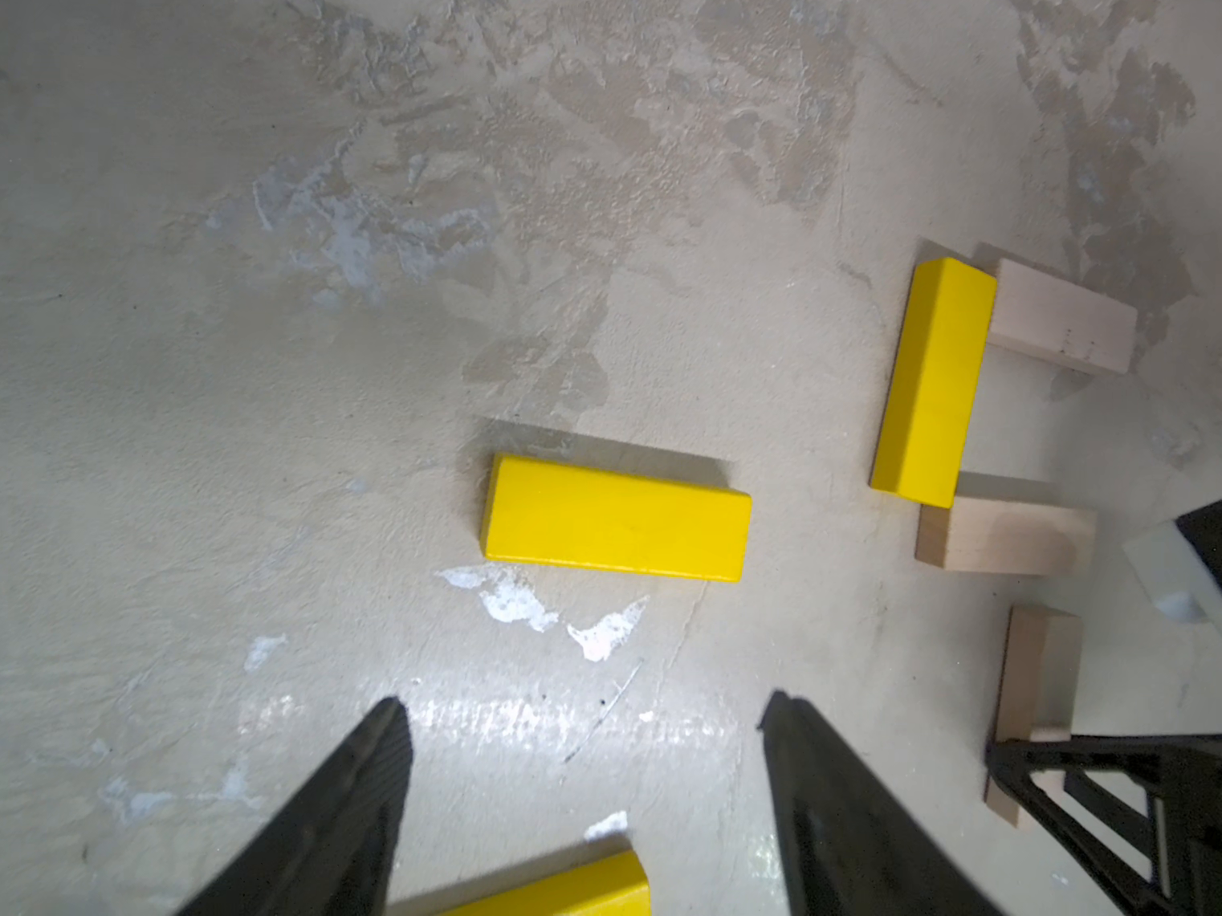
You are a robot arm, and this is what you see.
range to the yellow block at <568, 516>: 17.1 cm
